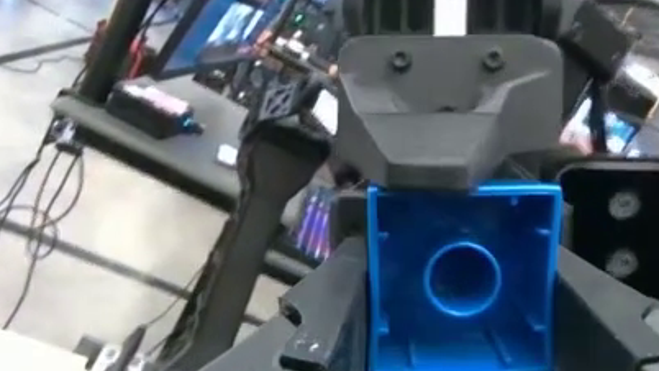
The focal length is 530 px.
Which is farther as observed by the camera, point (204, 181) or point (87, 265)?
point (87, 265)

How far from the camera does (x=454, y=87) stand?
0.133m

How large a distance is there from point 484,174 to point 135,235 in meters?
2.674

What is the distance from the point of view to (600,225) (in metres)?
0.162

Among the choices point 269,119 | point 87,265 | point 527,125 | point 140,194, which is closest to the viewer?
point 527,125

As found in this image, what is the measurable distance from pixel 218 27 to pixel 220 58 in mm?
169

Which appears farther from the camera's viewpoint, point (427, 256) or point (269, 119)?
point (269, 119)

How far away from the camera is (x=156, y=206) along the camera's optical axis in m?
2.934

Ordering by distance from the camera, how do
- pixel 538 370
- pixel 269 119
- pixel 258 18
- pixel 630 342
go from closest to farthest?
pixel 630 342
pixel 538 370
pixel 269 119
pixel 258 18

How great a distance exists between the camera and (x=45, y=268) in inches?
83.15

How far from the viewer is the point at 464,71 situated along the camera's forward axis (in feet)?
0.436

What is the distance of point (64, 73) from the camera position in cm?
376.0

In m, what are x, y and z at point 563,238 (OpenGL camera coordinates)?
(0.076, -0.017, -0.165)

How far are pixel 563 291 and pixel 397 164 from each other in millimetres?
32

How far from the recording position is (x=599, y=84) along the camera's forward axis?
0.734 feet

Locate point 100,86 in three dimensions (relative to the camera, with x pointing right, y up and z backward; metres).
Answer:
(-0.398, 0.175, -0.984)

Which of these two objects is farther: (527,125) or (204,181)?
(204,181)

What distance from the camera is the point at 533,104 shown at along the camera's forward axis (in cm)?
12.6

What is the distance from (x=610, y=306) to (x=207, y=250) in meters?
2.799

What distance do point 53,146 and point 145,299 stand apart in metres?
1.321

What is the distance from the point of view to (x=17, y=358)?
624mm

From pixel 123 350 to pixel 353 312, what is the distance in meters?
0.664

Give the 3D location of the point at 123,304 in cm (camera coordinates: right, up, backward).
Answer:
(-77.9, -45.6, -214.7)
